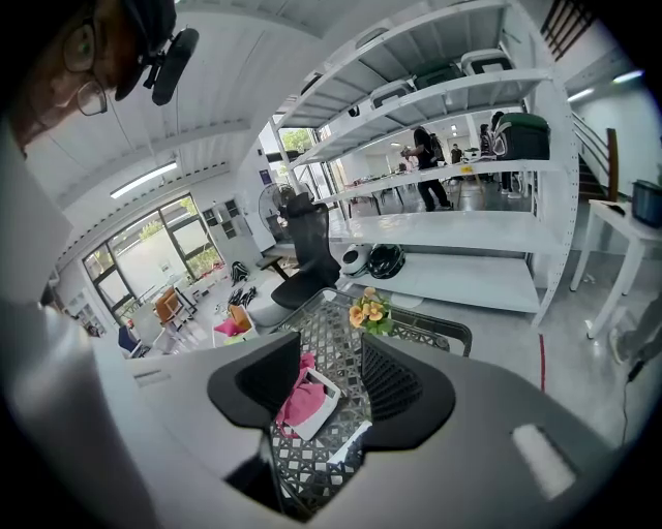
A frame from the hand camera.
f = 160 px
- Find out if the spot at (372, 173) is farther than 370 centimetres from the camera
(yes/no)
- yes
- Can you tell how far the spot at (379, 234) is from the camera? No need to be exact. Don't use digits.
- one hundred twenty-four centimetres
- Find the real distance, not the image one, between the spot at (292, 210) and the spot at (307, 245). No need to be exact. Don't use digits.
- thirty-six centimetres
- Which one is deeper in the image, the spot at (292, 210) or the spot at (252, 241)?
- the spot at (252, 241)
- Given the spot at (460, 340) and the spot at (280, 302), return the one farther from the camera.
- the spot at (280, 302)
